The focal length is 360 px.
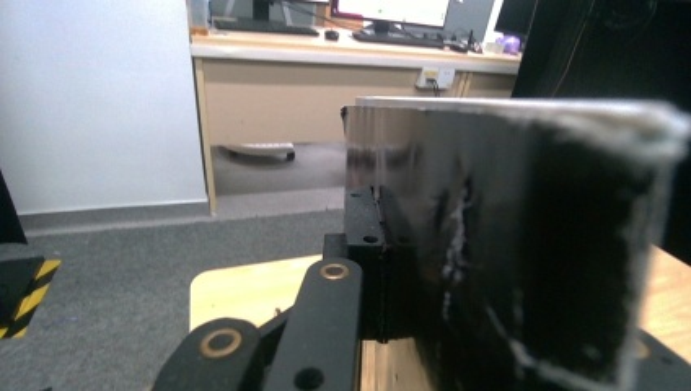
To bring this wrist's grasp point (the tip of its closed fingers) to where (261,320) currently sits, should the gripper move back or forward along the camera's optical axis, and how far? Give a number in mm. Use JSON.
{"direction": "forward", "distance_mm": 306}

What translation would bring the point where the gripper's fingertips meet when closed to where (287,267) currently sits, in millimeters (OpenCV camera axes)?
(-92, 95, 385)

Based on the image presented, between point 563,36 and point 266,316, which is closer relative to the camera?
point 266,316

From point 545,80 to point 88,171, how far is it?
6.053ft

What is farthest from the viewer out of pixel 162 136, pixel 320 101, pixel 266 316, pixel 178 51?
pixel 320 101

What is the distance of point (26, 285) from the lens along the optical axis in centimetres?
114.2

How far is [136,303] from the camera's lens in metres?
1.13

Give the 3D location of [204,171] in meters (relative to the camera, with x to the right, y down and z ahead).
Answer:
(-0.591, -0.099, 1.475)

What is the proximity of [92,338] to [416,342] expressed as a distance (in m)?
1.26

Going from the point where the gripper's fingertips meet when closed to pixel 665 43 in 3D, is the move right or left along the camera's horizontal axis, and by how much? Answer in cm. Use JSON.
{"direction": "right", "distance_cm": 110.7}

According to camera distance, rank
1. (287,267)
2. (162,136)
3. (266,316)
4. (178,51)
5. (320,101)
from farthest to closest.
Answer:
(320,101), (162,136), (178,51), (287,267), (266,316)

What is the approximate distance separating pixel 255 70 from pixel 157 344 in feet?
3.24

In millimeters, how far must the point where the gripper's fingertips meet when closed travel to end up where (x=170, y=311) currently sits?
1206

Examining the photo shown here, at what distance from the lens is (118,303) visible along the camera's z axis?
3.682ft

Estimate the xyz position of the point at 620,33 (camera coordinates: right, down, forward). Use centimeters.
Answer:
(100.4, -59.5, 128.5)

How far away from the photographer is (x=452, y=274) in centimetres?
6.4

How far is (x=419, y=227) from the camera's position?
7.7 centimetres

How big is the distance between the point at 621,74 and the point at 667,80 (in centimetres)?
13.7

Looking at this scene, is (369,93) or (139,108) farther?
(369,93)

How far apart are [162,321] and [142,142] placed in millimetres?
674

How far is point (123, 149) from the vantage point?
52.18 inches

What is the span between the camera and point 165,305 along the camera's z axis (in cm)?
113.3

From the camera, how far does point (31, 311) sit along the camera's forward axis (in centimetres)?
107.3

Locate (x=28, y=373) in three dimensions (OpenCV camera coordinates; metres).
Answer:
(-0.827, 0.465, 0.918)

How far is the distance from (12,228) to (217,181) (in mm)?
796

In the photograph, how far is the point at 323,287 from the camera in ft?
0.22

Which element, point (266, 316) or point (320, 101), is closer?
point (266, 316)
